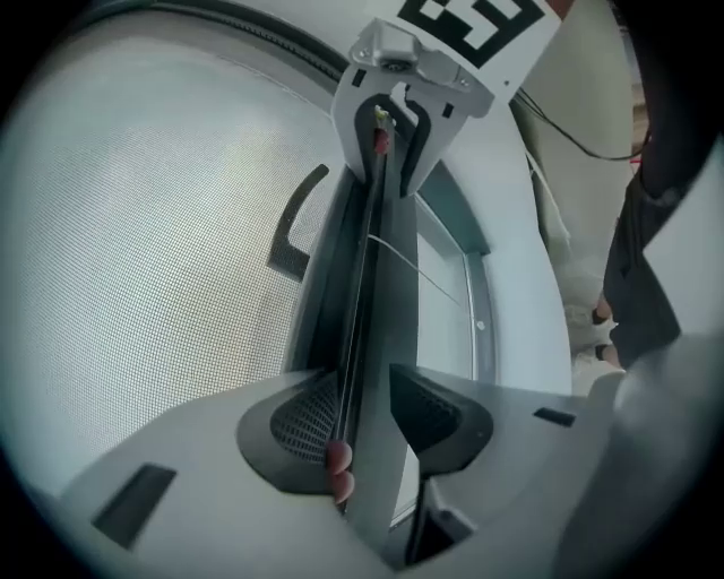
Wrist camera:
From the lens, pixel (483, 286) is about 621 mm away.
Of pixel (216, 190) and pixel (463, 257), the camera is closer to pixel (216, 190).
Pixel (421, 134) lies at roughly 109 mm from the camera.
